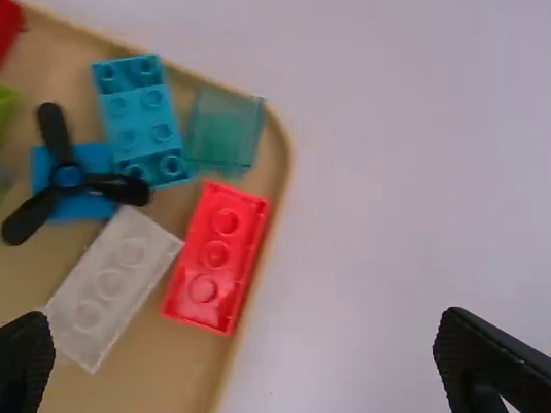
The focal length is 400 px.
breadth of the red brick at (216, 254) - 3.4 centimetres
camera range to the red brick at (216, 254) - 18.6 centimetres
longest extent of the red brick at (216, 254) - 6.4 centimetres
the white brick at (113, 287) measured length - 6.5 centimetres
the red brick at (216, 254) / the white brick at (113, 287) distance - 4.7 centimetres
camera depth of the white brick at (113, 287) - 17.3 centimetres
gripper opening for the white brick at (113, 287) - 3.3 centimetres
